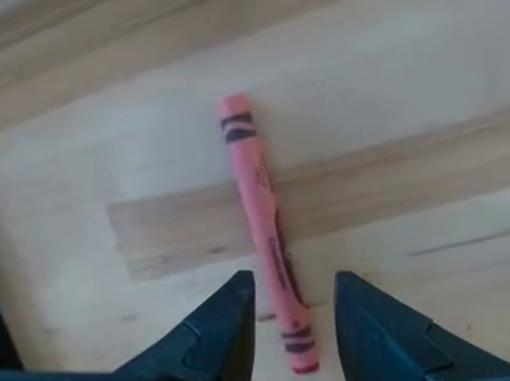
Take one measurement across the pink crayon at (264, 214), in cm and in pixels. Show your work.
True size ~ 8.1 cm
Endpoints: (232, 96), (307, 372)
Apparent size = sqrt((307 - 232)**2 + (372 - 96)**2) = 286 px
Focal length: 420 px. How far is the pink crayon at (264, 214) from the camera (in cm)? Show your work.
Depth = focal length * true size / apparent size = 420 * 8.1 / 286 = 11.9 cm
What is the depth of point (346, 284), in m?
0.095
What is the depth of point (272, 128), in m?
0.112
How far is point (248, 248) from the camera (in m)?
0.120
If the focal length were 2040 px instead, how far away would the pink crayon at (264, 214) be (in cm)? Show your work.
Depth = focal length * true size / apparent size = 2040 * 8.1 / 286 = 57.8 cm
